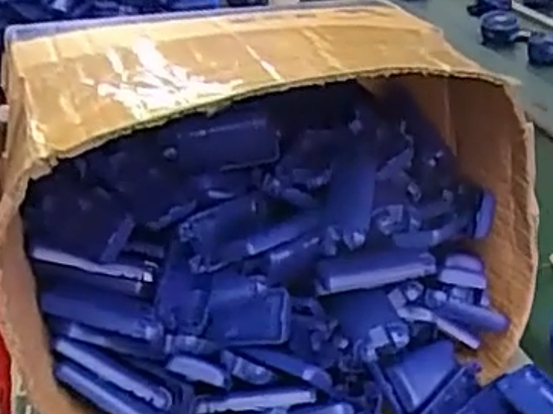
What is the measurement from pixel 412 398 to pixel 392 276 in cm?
10.0

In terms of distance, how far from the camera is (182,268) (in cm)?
69.4

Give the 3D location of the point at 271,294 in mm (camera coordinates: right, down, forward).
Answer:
(-2, 71, 701)

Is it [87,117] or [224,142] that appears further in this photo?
[224,142]

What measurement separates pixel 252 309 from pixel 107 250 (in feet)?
0.392

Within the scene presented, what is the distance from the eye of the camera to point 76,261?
2.232 ft

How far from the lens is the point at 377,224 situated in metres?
0.695

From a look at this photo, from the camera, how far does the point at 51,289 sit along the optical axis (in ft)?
2.281

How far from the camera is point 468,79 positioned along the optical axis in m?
0.607

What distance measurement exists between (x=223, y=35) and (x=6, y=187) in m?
0.227

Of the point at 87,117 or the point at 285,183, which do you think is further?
the point at 285,183

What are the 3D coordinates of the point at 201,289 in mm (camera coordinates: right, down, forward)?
(-56, 66, 696)

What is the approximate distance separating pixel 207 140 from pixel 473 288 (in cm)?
25.3

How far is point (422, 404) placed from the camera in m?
0.674

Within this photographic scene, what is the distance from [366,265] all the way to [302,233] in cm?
5.8

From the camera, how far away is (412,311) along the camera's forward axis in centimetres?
70.1

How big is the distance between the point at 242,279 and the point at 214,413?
0.353 ft

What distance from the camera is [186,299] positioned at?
69.7cm

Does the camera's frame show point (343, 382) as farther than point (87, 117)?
Yes

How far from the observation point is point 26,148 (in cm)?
56.5

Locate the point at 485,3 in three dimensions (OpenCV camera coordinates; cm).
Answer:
(50.1, -49.1, 203.9)
